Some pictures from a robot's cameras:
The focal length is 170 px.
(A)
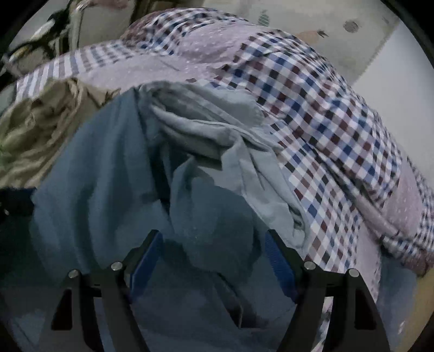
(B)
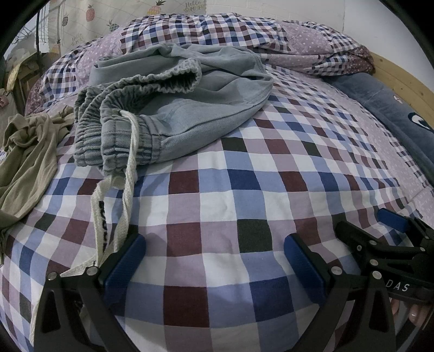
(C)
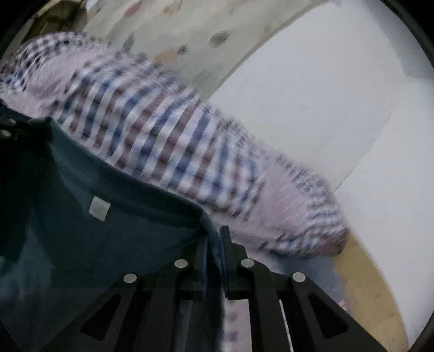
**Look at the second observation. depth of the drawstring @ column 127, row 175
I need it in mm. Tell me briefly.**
About 114 mm from the camera.

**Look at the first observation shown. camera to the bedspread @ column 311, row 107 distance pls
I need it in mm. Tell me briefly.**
Looks like 346 mm.

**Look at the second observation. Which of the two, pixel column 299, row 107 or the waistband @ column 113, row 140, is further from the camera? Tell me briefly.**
The farther one is pixel column 299, row 107.

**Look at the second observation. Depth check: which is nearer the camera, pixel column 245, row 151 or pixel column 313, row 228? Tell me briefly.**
Looks like pixel column 313, row 228.

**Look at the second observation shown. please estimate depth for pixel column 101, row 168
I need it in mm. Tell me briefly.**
I'd say 135 mm.

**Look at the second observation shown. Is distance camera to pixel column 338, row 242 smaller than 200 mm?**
Yes.

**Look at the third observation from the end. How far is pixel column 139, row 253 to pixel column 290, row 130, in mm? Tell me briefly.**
They're about 460 mm apart.

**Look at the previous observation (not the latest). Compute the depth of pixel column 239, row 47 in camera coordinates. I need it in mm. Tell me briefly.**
The depth is 229 mm.

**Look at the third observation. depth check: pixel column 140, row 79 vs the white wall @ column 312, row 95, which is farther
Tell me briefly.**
The white wall @ column 312, row 95 sits farther back.

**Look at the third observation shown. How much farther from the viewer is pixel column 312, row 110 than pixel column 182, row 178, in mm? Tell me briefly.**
Estimated 383 mm.

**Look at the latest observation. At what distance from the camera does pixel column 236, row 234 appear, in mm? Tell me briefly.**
That's 477 mm.

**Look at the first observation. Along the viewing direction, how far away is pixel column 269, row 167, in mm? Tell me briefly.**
About 191 mm.

